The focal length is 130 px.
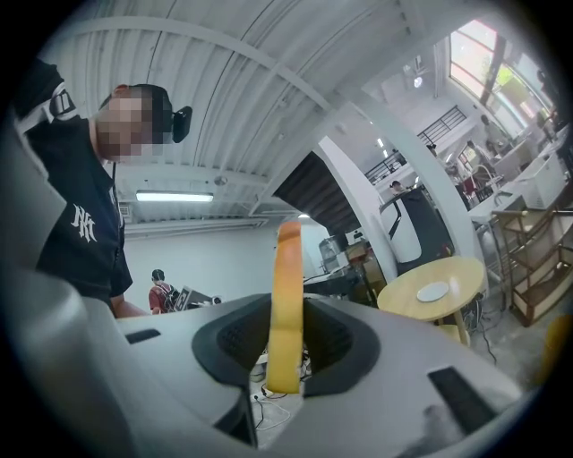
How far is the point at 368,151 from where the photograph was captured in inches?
222.07

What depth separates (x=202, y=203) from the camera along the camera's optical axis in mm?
2562

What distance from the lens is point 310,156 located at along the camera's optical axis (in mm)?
2234

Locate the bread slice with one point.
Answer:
[289,260]

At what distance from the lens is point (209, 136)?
4.596ft

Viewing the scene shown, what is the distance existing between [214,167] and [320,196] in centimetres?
217.2

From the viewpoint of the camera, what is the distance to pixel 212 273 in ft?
9.064

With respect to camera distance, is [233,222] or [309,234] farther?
[309,234]

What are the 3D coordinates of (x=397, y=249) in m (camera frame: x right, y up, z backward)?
(1.404, -0.272, -1.427)

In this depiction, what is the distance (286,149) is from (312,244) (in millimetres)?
3714

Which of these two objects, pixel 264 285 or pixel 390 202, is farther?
pixel 264 285

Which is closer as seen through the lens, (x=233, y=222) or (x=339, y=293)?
(x=339, y=293)

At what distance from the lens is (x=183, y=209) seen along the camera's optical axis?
2.441m

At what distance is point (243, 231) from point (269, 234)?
85.1 cm

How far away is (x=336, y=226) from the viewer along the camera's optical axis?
12.072ft

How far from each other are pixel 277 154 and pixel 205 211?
2.071 meters

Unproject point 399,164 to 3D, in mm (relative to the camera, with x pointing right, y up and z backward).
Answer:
(5288, 2994, -4932)

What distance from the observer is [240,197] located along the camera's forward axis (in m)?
2.859
